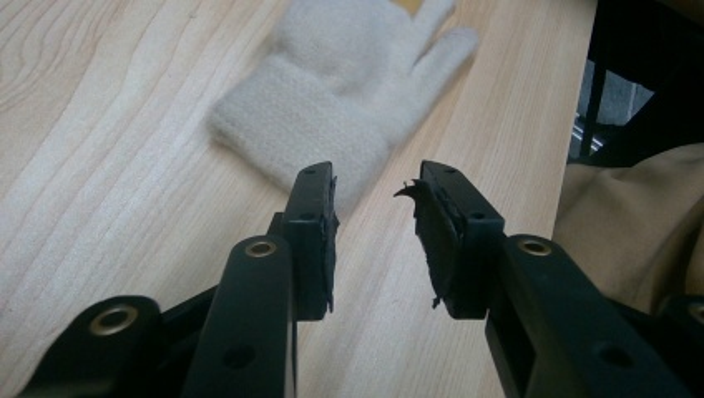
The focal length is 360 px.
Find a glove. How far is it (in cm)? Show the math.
Position in the image: (336, 97)
Edges: (276, 28), (414, 129)
Apparent span = √((414 - 276)² + (129 - 28)²) = 171 px
True span ≈ 8.7 cm
Depth = focal length × true span / apparent span = 360 × 8.7 / 171 = 18.3 cm
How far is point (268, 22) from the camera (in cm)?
20.3
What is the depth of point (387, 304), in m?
0.167
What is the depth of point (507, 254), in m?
0.073
